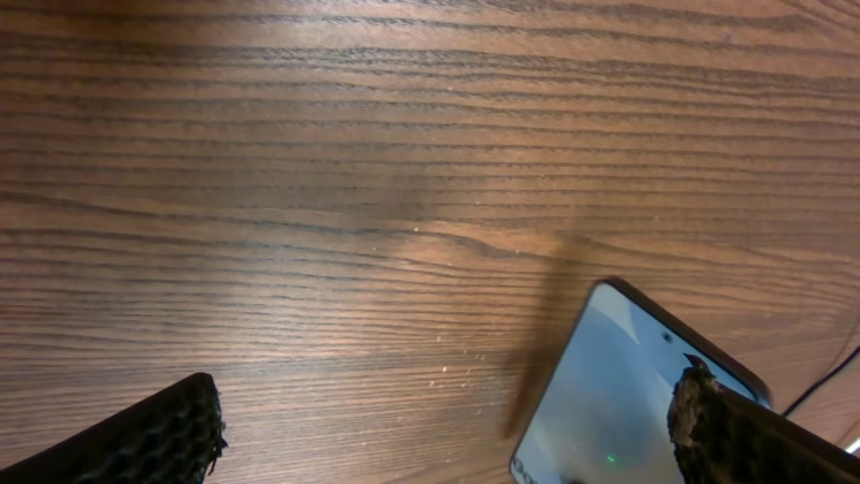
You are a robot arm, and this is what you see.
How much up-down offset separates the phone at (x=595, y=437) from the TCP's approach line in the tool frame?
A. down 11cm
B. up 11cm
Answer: A
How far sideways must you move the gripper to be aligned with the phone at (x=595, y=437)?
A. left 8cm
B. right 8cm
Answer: B
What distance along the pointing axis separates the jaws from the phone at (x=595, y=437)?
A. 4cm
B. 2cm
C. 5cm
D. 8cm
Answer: D
